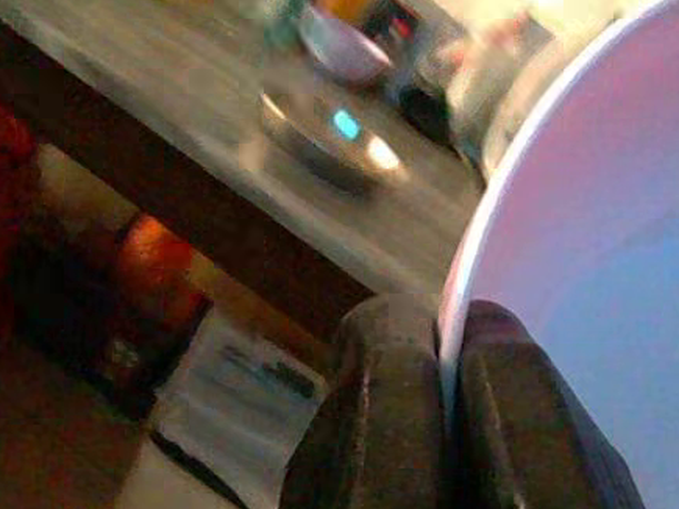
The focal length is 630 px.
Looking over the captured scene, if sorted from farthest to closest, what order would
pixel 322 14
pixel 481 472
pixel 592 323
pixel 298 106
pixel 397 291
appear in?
1. pixel 322 14
2. pixel 298 106
3. pixel 397 291
4. pixel 592 323
5. pixel 481 472

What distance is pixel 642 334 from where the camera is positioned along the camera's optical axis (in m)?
0.115

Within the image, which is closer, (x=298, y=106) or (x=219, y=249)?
(x=219, y=249)

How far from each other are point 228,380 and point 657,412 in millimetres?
914

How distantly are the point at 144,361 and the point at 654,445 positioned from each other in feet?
3.727

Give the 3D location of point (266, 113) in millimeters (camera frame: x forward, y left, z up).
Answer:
(571, 65, 125)

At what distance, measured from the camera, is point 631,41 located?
0.271ft

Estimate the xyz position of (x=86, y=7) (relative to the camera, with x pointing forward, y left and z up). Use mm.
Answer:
(595, 231, 226)

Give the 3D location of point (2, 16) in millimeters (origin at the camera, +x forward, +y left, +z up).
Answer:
(500, 258, 182)

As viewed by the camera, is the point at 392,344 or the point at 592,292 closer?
the point at 392,344

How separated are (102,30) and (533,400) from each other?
0.587m

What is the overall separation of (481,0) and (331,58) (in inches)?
13.52

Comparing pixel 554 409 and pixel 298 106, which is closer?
pixel 554 409

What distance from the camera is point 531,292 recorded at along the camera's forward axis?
107 millimetres

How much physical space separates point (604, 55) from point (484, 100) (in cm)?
97.8

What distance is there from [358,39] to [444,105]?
0.554ft

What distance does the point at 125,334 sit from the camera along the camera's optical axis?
1152 millimetres

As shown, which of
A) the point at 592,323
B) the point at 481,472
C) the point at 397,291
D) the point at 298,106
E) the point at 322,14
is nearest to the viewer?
the point at 481,472

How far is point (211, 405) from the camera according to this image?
3.019 feet

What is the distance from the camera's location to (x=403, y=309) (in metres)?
0.082

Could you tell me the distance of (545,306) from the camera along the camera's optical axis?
4.31 inches

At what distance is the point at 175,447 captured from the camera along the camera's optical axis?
908 mm

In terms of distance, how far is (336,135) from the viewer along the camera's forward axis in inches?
25.26
